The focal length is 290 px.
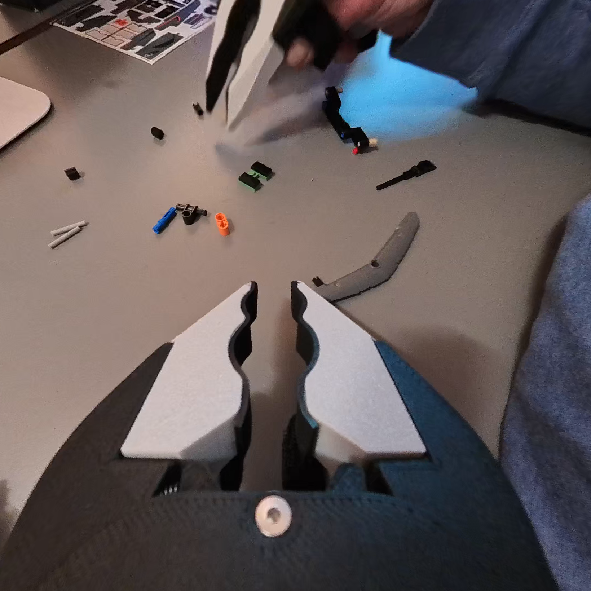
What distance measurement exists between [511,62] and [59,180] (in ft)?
1.219

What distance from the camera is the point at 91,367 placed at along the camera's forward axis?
162 millimetres

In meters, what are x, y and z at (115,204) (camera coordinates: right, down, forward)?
(-0.141, -0.070, 0.222)

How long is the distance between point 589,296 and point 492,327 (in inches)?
1.96

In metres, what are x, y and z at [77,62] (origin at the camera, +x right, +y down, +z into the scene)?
(-0.232, -0.245, 0.310)

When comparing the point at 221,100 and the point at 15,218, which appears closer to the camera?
the point at 15,218

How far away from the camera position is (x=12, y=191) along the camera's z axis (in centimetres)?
22.1

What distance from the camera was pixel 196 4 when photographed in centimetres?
38.3

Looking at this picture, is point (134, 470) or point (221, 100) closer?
point (134, 470)

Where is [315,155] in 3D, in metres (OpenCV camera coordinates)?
(0.016, -0.119, 0.262)

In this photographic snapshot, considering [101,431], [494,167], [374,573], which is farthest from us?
[494,167]

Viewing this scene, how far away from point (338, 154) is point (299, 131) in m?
0.044

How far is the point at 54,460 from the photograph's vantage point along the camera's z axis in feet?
0.183

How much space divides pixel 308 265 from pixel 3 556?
18.6cm

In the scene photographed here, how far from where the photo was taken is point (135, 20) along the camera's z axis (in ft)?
1.172

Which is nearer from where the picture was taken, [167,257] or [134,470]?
[134,470]

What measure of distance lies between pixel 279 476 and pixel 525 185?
0.955 ft

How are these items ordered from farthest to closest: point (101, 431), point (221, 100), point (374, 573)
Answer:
1. point (221, 100)
2. point (101, 431)
3. point (374, 573)

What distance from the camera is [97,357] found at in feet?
0.541

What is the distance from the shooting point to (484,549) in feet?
0.157

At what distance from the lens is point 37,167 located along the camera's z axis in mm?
235

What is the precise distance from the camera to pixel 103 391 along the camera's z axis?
0.156 metres

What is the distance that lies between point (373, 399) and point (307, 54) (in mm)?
245
